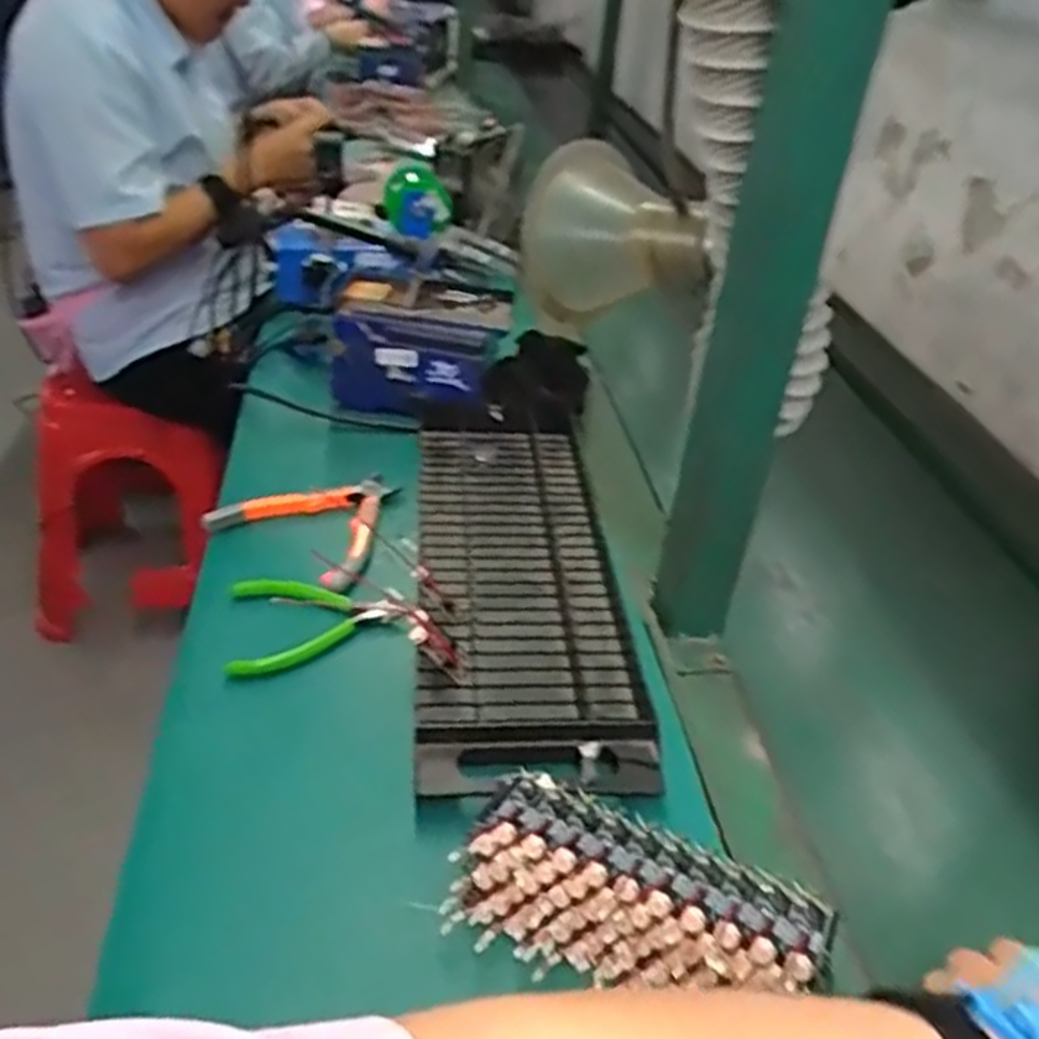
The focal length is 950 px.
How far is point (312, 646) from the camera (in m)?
0.632
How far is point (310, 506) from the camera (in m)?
0.727
